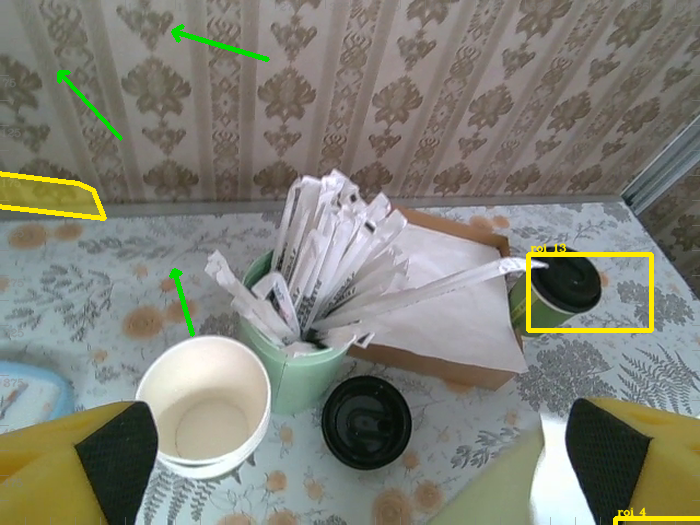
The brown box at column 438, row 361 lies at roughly 465 mm from the camera.
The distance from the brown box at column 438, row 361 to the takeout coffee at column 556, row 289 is 155 mm.
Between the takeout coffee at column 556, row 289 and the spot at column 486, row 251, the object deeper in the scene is the spot at column 486, row 251.
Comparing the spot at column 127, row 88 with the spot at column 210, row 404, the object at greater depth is the spot at column 127, row 88.
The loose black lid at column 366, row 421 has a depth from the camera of 441 mm.
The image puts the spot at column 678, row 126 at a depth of 721 mm.
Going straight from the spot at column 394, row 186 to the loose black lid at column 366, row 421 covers 375 mm.
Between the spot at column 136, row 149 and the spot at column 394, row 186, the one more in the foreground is the spot at column 136, row 149.
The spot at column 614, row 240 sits 736 mm from the camera.
